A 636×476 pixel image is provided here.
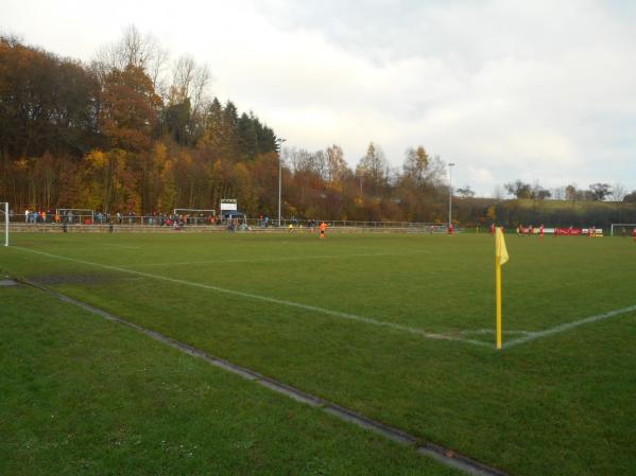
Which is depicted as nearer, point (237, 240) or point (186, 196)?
point (237, 240)

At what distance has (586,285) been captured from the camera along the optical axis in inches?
506

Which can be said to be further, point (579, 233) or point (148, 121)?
point (579, 233)

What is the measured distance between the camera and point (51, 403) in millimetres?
4346

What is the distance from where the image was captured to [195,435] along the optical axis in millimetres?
3753

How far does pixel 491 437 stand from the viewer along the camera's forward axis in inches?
147

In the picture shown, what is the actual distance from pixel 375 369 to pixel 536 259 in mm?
18878

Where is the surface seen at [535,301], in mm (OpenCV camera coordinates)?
(4634, 1357, 10190)

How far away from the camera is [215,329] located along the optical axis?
7.42 m

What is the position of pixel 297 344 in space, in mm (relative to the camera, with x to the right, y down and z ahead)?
(-277, 1457, 6571)

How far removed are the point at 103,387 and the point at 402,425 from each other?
2947mm

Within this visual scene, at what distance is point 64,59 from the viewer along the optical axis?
58.7m

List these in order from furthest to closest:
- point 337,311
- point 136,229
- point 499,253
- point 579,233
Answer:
1. point 579,233
2. point 136,229
3. point 337,311
4. point 499,253

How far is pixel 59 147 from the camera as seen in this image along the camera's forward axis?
56.1 metres

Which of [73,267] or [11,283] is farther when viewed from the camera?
[73,267]

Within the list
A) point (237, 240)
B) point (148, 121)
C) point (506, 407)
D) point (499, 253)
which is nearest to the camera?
point (506, 407)

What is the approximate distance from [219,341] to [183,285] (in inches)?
228

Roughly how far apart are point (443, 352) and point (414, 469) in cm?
311

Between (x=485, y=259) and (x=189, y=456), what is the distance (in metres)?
20.4

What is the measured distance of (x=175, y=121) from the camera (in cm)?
7065

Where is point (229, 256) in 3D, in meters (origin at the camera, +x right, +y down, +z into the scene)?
(-3.89, 0.80, 21.13)

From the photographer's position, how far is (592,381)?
201 inches

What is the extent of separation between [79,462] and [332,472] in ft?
5.81
